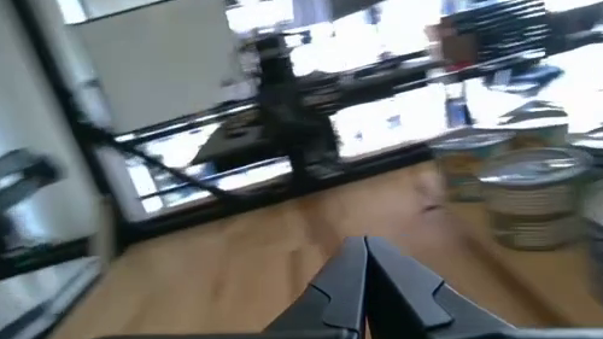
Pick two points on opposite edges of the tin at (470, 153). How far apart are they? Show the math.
Real size ≈ 8.8 cm
Endpoints: (470, 128), (470, 200)
Size in the image = 200 − 128 = 72 px
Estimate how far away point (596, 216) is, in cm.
24.6
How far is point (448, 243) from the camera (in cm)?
46.7
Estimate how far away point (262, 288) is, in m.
0.475
